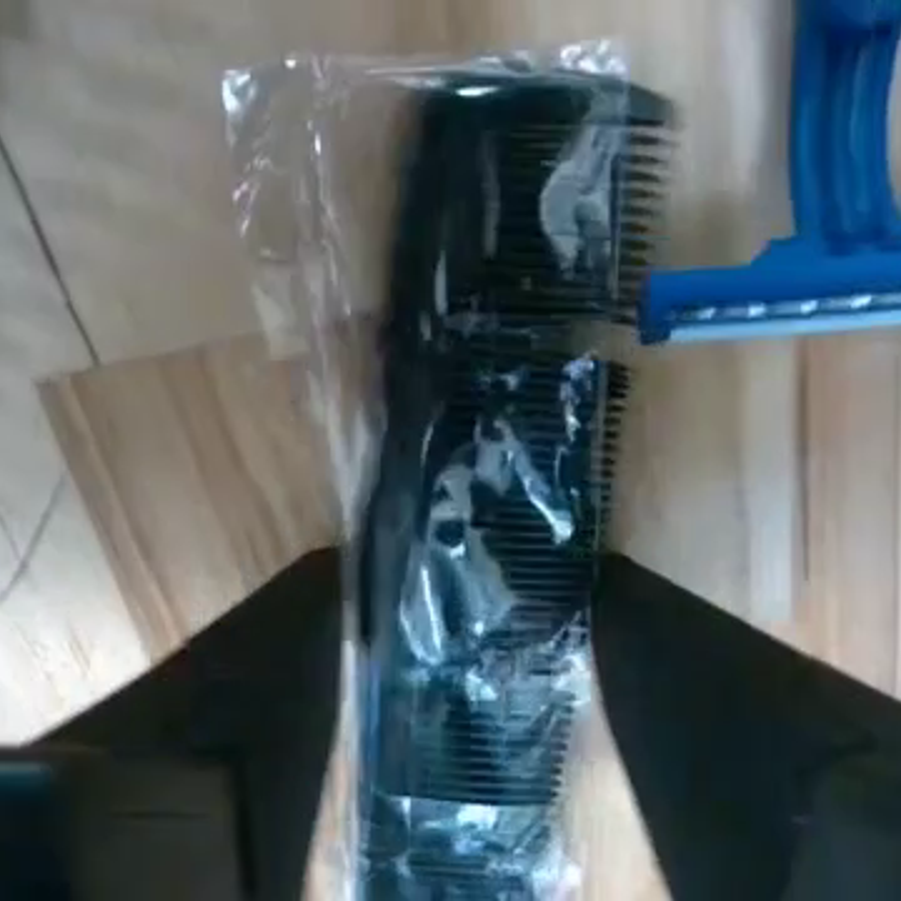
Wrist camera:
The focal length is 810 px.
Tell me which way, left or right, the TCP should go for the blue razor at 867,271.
right
